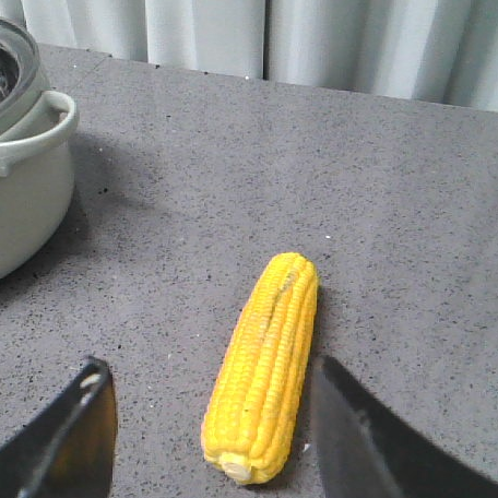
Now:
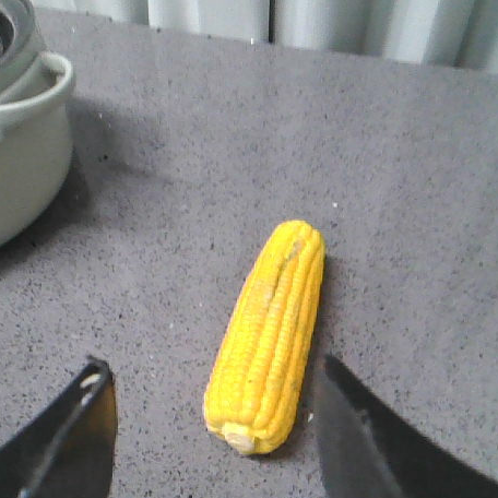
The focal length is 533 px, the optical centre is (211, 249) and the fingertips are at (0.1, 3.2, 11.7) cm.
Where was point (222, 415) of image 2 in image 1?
[219, 445]
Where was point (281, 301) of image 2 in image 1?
[276, 332]
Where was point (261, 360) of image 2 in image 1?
[257, 390]
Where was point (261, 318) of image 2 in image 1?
[257, 348]
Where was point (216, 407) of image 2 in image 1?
[214, 437]
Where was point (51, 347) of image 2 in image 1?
[51, 378]
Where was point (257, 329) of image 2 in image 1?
[253, 359]
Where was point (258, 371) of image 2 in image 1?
[254, 401]
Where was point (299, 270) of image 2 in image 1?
[294, 301]
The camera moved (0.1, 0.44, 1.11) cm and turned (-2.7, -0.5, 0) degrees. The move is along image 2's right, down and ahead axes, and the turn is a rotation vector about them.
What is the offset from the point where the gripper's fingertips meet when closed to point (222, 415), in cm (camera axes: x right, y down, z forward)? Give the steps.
In image 1: (219, 445)
Lens distortion: small
Without the rotation = (219, 445) rotated by (2.7, 0.5, 0) degrees = (223, 417)
Parallax in y = 417 − 415 = 2 px, too small to triangulate
Depth ≈ 26.8 cm
Right of the camera = (x − centre x) × depth ÷ focal length = (222 − 211) × 26.8 ÷ 533 = 0.6 cm
Down from the camera = (y − centre y) × depth ÷ focal length = (415 − 249) × 26.8 ÷ 533 = 8.3 cm
From the fingertips = (right, down, depth) − fingertips = (0.6, 8.3, 26.8) − (0.1, 3.2, 11.7) = (0.5, 5.1, 15.1) cm
Between the fingers? no
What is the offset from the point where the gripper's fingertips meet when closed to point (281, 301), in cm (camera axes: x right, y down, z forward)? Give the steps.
In image 1: (276, 332)
Lens distortion: small
Without the rotation = (276, 332) rotated by (2.7, 0.5, 0) degrees = (280, 307)
Parallax in y = 307 − 301 = 6 px, too small to triangulate
Depth ≈ 30.3 cm
Right of the camera = (x − centre x) × depth ÷ focal length = (281 − 211) × 30.3 ÷ 533 = 4.0 cm
Down from the camera = (y − centre y) × depth ÷ focal length = (301 − 249) × 30.3 ÷ 533 = 3.0 cm
From the fingertips = (right, down, depth) − fingertips = (4.0, 3.0, 30.3) − (0.1, 3.2, 11.7) = (3.9, -0.2, 18.6) cm
Between the fingers? no
